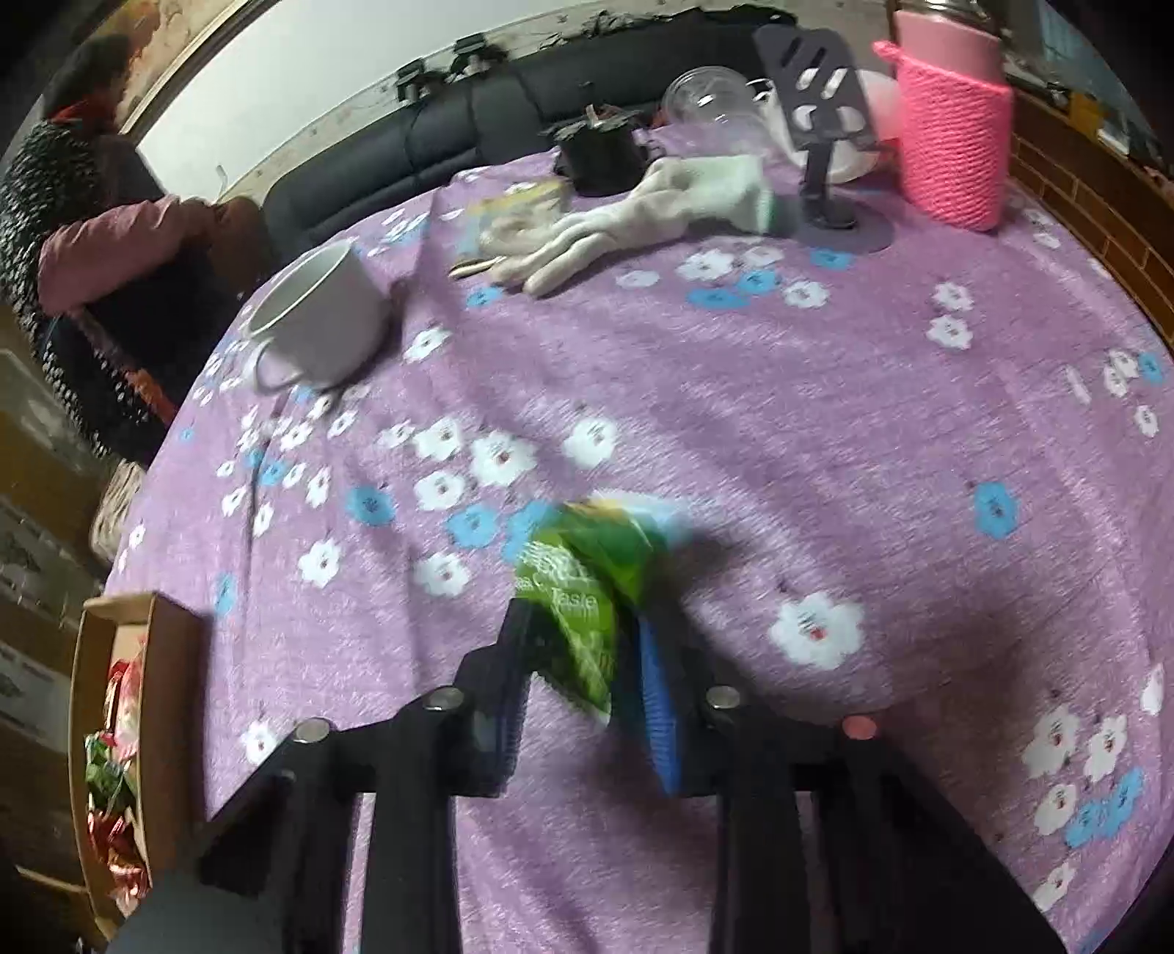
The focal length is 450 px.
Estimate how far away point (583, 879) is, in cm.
9.2
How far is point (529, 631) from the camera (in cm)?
10.5
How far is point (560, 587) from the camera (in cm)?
11.2
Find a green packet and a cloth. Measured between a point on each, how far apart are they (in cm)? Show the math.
Green packet: at (588, 558), depth ≈ 11.6 cm
Cloth: at (915, 448), depth ≈ 12.6 cm
Difference in the image plane ≈ 11.9 cm
Depth difference = 12.6 − 11.6 = 1.0 cm
Straight-line distance = √(difference in the image plane² + depth difference²) = √(11.9² + 1.0²) = 11.9 cm
